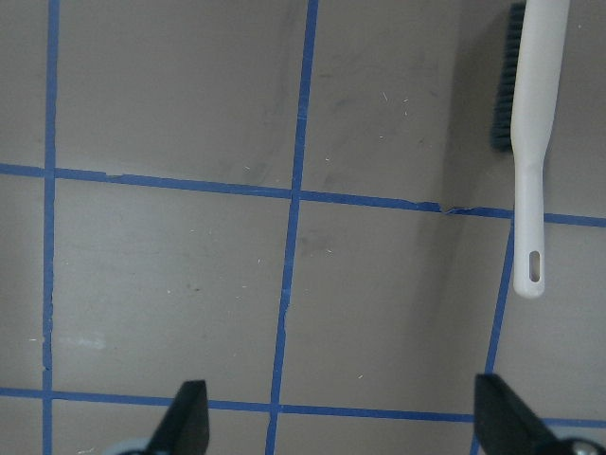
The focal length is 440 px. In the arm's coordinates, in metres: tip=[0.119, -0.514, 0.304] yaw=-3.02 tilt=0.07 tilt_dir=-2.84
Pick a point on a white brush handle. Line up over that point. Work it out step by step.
White brush handle: pixel (545, 16)
Where the gripper would land: (299, 258)
Gap right in the picture ~ 0.217 m
Gap up in the picture ~ 0.216 m
Picture right, in the arm's axes = (cos(yaw), sin(yaw)) = (cos(-3.02), sin(-3.02)) = (-0.993, -0.121)
Picture up, in the arm's axes = (-sin(yaw), cos(yaw)) = (0.121, -0.993)
Move = gap right * picture right + gap up * picture up = 0.217 * (-0.993, -0.121) + 0.216 * (0.121, -0.993) = (-0.189, -0.241) m
Goal = tip + move = (0.119, -0.514) + (-0.189, -0.241) = (-0.070, -0.755) m
Distance to move = sqrt((-0.189)**2 + (-0.241)**2) = 0.306 m
Lined up before moving (within 0.02 m)? 0.306 >= 0.02, so no
